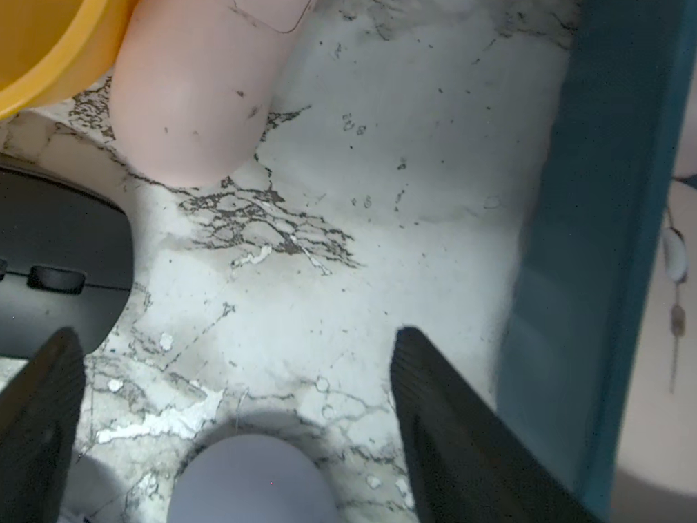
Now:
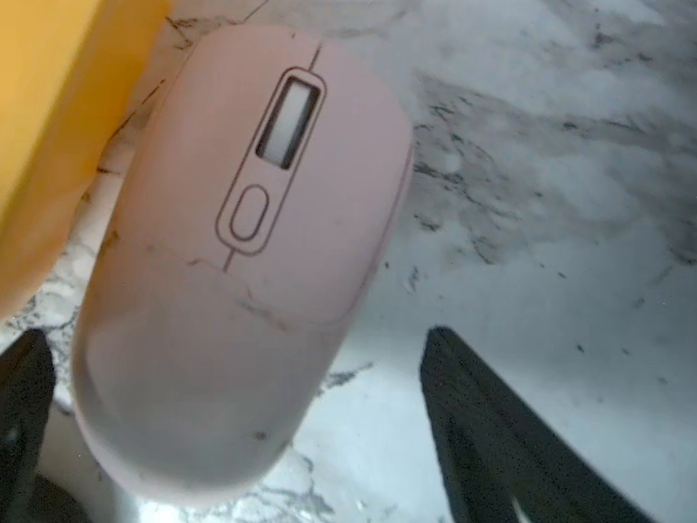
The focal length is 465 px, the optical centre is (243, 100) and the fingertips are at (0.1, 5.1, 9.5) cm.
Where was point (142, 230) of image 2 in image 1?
out of view
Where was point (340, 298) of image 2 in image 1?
[290, 17]
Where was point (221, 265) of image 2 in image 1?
out of view
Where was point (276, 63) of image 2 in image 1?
out of view
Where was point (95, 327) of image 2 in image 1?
[136, 40]
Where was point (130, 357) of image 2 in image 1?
[160, 44]
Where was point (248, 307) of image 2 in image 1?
[234, 10]
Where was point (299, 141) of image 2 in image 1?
out of view
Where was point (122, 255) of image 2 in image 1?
out of view
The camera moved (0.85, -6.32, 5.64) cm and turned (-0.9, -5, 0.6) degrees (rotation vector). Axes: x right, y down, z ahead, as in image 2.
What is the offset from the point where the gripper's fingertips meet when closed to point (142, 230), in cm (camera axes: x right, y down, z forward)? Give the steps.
Same point in image 1: out of view, so can't triangulate
Depth by eye ≈ 9.3 cm
Right of the camera ≈ -2.0 cm
Down from the camera ≈ 2.4 cm
Offset = (right, down, depth) - fingertips = (-2.0, 2.4, 9.3) - (0.1, 5.1, 9.5) = (-2.1, -2.7, -0.2) cm
Between the fingers? no
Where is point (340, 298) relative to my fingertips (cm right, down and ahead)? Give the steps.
Same point in image 1: (290, 17)
Lens distortion: small
Corrected for the turn = (290, 17) rotated by (0.9, 5, -0.6) degrees = (331, 8)
Disparity in y = 8 - 298 = -290 px
Pixels from centre = 8 - 100 = -92 px
Depth = (focal length × move down - pixels from centre × move ahead) / disparity = (465 × (-6.32) - (-92) × 5.64) / (-290) = (-2938.8 - (-518.88)) / (-290) = -2419.92 / (-290) = 8.3 cm
Right of the camera ≈ 1.8 cm
Down from the camera ≈ 3.3 cm
Offset = (right, down, depth) - fingertips = (1.8, 3.3, 8.3) - (0.1, 5.1, 9.5) = (1.7, -1.8, -1.2) cm
Between the fingers? no
